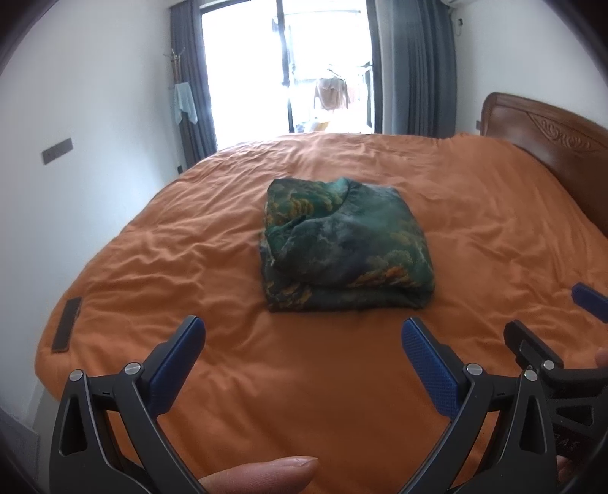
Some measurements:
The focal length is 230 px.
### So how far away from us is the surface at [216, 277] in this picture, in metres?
0.39 meters.

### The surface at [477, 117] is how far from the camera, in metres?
1.41 meters.

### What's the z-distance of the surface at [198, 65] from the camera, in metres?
1.68 meters.

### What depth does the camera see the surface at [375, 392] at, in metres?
0.22 meters.

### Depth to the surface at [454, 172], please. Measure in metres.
0.82 meters.

